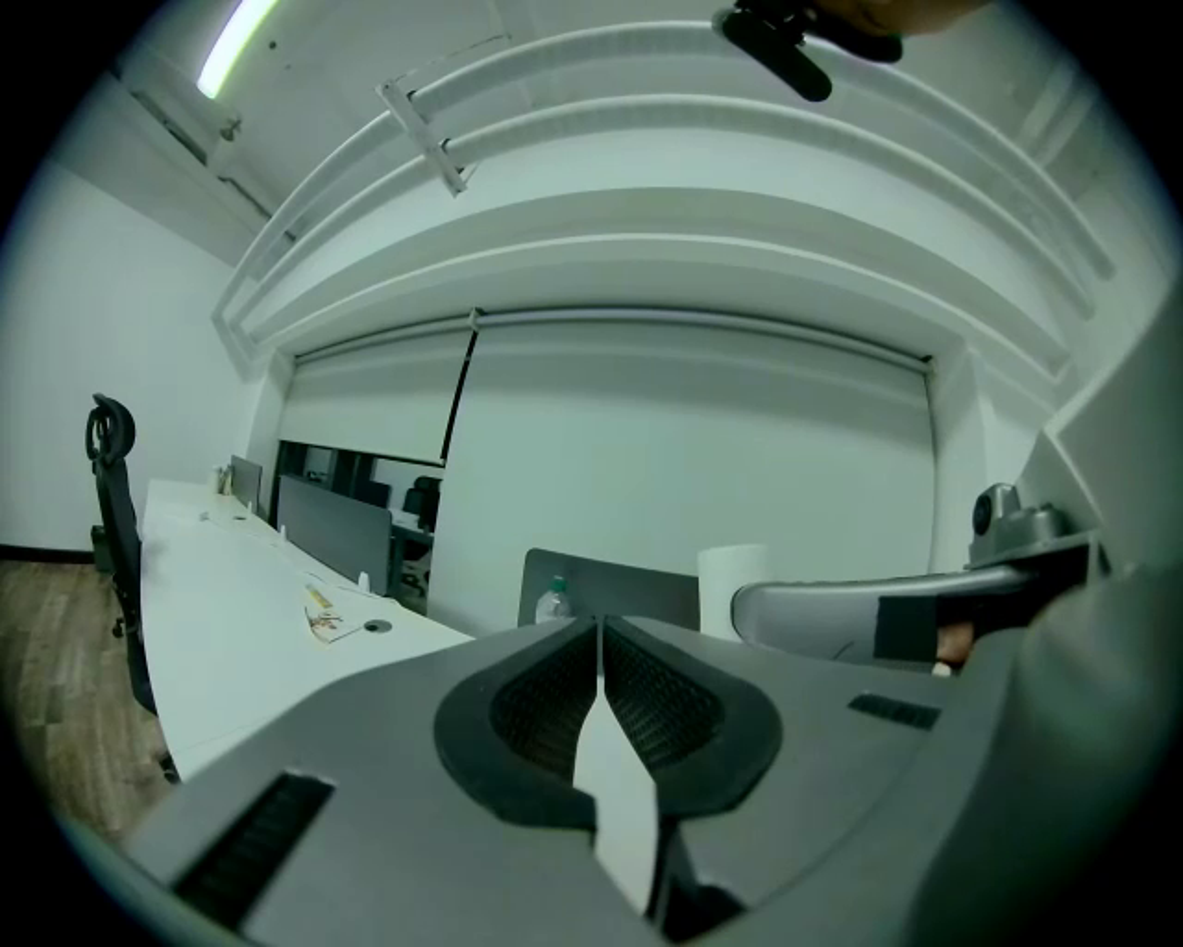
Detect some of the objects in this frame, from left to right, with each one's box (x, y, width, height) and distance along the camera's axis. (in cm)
- white roller blind: [281, 333, 187, 128], 105.1 cm
- black office chair: [403, 477, 37, 56], 240.5 cm
- white roller blind: [429, 324, 504, 309], 80.1 cm
- gray desk divider: [518, 547, 181, 84], 51.5 cm
- clear plastic bottle: [534, 575, 39, 48], 45.8 cm

